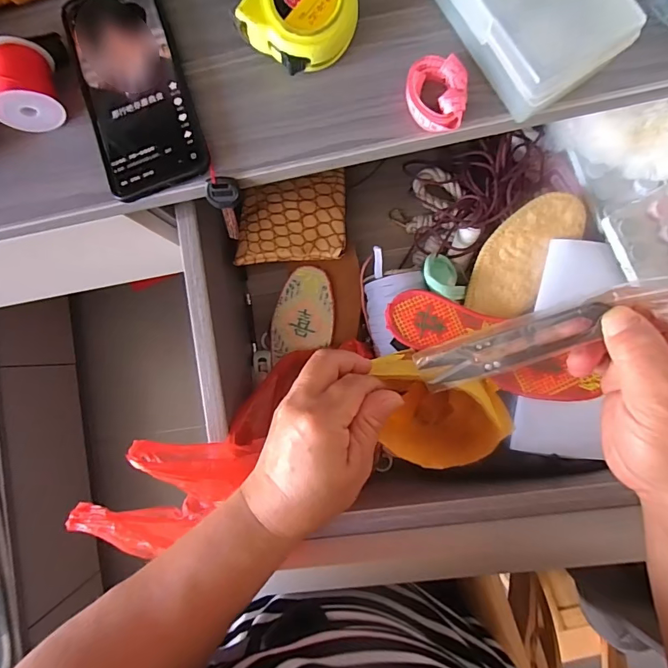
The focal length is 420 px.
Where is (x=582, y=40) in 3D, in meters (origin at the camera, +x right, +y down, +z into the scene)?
(0.147, -0.175, 0.262)

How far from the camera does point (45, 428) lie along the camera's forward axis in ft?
3.127

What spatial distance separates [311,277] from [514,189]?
8.85 inches

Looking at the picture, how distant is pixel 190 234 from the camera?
1.284 feet

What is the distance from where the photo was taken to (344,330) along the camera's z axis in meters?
0.477

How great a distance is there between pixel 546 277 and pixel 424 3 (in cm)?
26.2

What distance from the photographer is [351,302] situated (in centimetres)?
47.6

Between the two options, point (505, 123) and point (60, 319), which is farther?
point (60, 319)

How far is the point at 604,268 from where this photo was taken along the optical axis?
0.415m

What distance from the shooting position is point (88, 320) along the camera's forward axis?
3.447 feet

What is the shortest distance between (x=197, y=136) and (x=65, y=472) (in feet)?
3.220

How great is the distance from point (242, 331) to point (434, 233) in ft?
0.803

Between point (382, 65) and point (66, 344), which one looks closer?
point (382, 65)

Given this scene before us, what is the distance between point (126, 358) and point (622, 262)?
43.67 inches

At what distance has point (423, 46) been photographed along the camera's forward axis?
12.38 inches

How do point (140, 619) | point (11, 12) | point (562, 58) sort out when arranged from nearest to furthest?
point (140, 619) → point (562, 58) → point (11, 12)

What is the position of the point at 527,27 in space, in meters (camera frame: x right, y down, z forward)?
(0.116, -0.184, 0.262)

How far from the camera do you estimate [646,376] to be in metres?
0.199

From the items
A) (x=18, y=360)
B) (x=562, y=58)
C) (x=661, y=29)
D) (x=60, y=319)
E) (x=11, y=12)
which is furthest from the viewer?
(x=60, y=319)

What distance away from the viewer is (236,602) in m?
0.240

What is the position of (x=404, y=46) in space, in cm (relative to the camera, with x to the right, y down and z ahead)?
(5.1, -21.1, 31.6)

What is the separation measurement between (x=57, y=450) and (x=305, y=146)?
3.288 ft

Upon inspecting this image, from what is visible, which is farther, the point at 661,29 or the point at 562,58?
the point at 661,29
